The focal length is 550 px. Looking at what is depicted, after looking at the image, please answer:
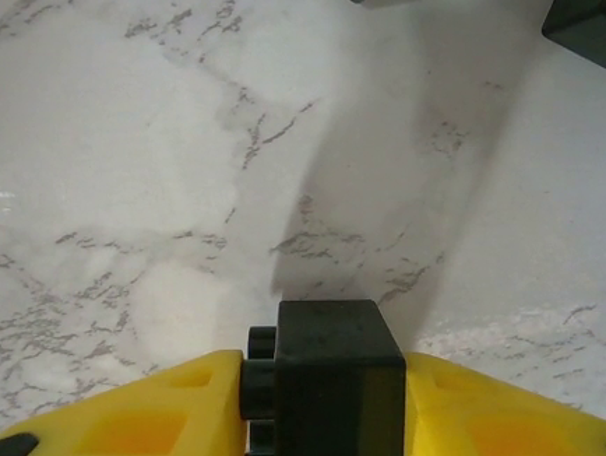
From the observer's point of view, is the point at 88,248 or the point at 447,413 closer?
the point at 447,413

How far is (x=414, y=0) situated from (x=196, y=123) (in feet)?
0.16

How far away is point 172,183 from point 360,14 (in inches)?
1.90

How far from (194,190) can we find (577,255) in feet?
0.26

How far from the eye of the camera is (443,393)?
0.249 ft

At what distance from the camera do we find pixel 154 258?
10.6 cm

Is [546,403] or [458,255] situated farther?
[458,255]

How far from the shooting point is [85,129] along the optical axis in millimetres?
101

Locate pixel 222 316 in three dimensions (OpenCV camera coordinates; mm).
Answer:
(-16, 17, 109)

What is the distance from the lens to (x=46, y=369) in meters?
0.11

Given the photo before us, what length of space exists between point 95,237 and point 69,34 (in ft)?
0.12

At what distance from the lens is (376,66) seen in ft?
0.34

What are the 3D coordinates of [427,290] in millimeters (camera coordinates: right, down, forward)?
(26, 13, 112)

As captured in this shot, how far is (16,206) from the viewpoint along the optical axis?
0.336 ft

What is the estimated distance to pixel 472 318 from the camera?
0.372 feet

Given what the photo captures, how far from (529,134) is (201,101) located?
2.57 inches

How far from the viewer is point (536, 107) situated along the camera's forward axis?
10.8 cm

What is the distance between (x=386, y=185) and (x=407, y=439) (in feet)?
0.16

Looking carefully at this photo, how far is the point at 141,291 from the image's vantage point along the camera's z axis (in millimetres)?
107

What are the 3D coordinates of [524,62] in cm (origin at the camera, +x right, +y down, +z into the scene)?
(4.4, -3.3, 10.6)
